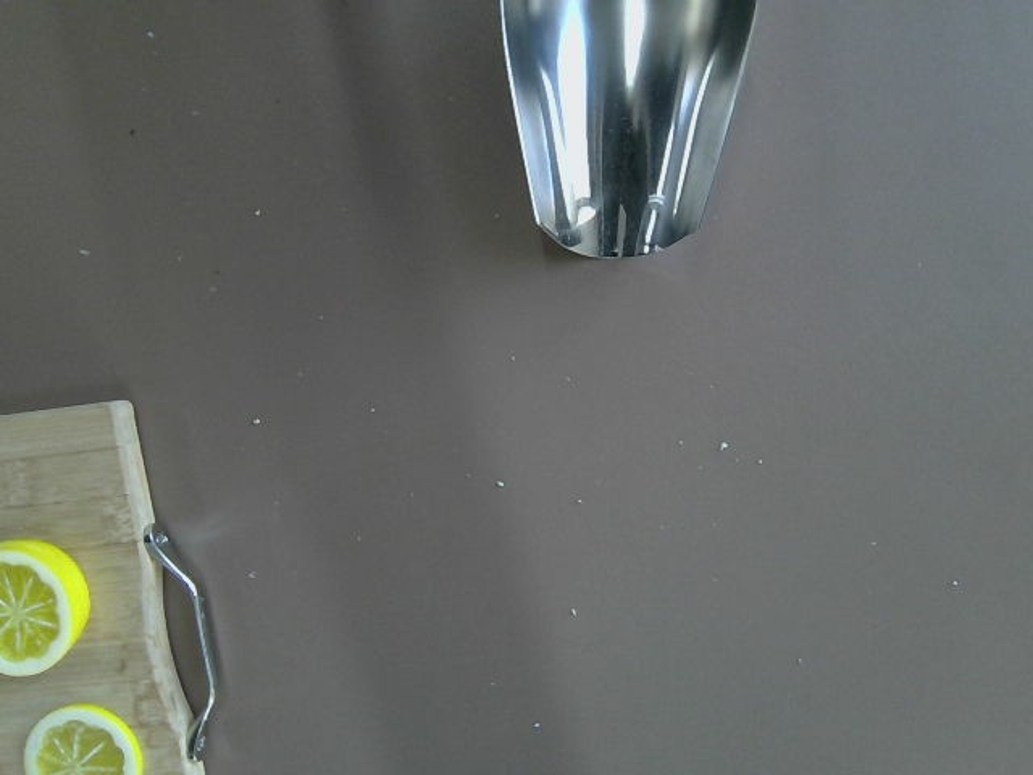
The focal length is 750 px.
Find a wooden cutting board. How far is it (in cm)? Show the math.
Location: (73, 480)
Opposite edges: (101, 404), (101, 704)
Apparent size = 704 - 404 = 300 px
Real size ≈ 14.4 cm
Distance = focal length * real size / apparent size = 750 * 14.4 / 300 = 36.0 cm
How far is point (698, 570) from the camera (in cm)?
34.3
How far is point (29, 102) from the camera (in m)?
0.342
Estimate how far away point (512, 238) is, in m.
0.333
